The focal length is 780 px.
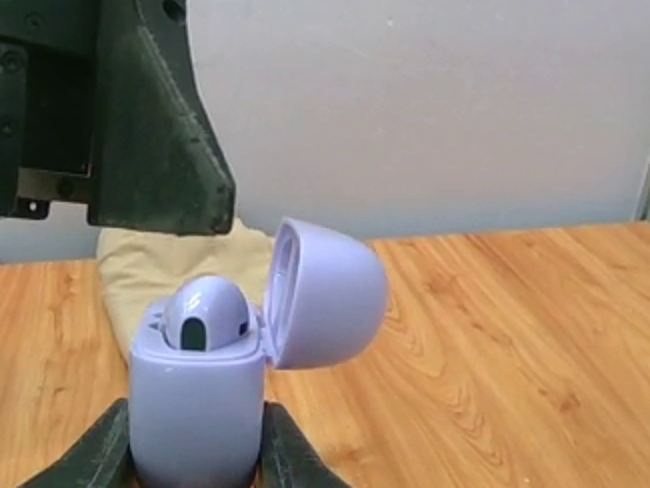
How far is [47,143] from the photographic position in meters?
0.229

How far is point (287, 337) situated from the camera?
11.5 centimetres

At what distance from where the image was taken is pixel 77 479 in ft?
0.319

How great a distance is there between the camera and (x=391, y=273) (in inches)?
30.06

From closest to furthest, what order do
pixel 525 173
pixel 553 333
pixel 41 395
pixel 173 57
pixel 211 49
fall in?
pixel 173 57, pixel 41 395, pixel 553 333, pixel 211 49, pixel 525 173

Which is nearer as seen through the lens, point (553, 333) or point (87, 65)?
point (87, 65)

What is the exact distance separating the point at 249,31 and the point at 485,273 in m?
0.320

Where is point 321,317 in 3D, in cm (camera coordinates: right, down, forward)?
(-0.1, 1.1, 11.6)

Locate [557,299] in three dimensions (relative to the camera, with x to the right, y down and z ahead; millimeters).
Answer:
(209, 52, 734)

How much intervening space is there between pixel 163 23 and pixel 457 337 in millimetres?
497

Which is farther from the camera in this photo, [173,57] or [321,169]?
[321,169]

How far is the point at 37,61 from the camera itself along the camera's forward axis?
0.223 m

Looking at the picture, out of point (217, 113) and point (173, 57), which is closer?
point (173, 57)

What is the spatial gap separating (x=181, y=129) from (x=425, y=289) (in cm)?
56.7

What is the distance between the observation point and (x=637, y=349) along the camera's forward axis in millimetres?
664

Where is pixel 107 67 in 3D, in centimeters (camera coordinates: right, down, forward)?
(-6.2, -5.0, 22.1)

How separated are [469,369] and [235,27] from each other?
0.373m

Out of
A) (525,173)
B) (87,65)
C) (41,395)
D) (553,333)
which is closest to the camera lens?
(87,65)

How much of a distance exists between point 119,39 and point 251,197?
0.593m

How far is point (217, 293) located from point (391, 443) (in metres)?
0.445

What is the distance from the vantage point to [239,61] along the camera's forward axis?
74.7cm

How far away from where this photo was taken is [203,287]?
4.62 inches

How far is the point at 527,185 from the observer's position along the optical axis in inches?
34.70
